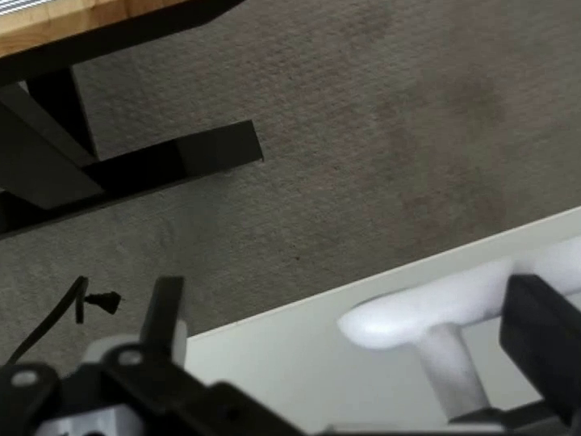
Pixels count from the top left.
[request] I'm trying to tell which is farther from the camera, the spot at pixel 312,35 or the spot at pixel 62,5. Format: JSON
[reply] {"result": "spot at pixel 312,35"}
[request] distance camera the spot at pixel 205,69
In mm, please. Format: JSON
[reply] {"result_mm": 1145}
[request] Is the spot at pixel 107,287 more distant from the camera than 1400 mm? Format: JSON
[reply] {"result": false}
[request] I'd like to know the distance between the spot at pixel 1,203 and the spot at pixel 312,35. In mm, please. Format: JSON
[reply] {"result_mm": 659}
[request] Using depth, how far is the spot at pixel 107,287 from the spot at pixel 462,86, in mm? Format: JSON
[reply] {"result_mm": 778}
